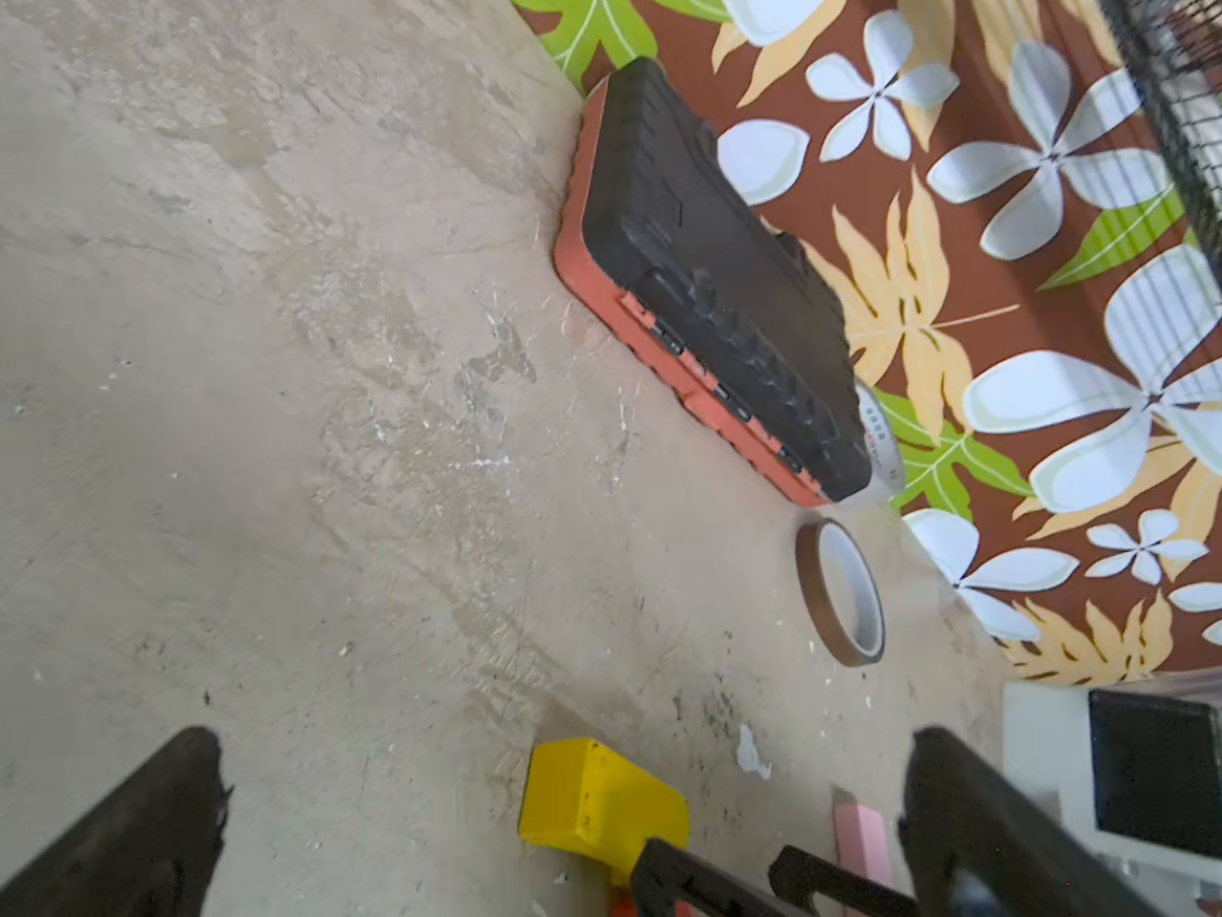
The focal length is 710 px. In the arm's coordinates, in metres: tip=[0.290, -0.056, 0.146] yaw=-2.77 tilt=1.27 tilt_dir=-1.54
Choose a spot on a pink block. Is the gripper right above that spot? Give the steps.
Pink block: pixel (858, 823)
Spot straight below the gripper: (139, 860)
Offset right in the image ≈ 0.352 m
Offset up in the image ≈ 0.031 m
Image right, in the arm's axes = (cos(yaw), sin(yaw)) = (cos(-2.77), sin(-2.77)) = (-0.932, -0.363)
Image up, in the arm's axes = (-sin(yaw), cos(yaw)) = (0.363, -0.932)
Move = offset right · image right + offset up · image up = 0.352 · (-0.932, -0.363) + 0.031 · (0.363, -0.932) = (-0.317, -0.157) m
Goal = tip + move = (0.290, -0.056) + (-0.317, -0.157) = (-0.027, -0.213) m
Distance to move = √((-0.317)² + (-0.157)²) = 0.354 m
Lined up (within 0.02 m)? 0.354 ≥ 0.02, so no
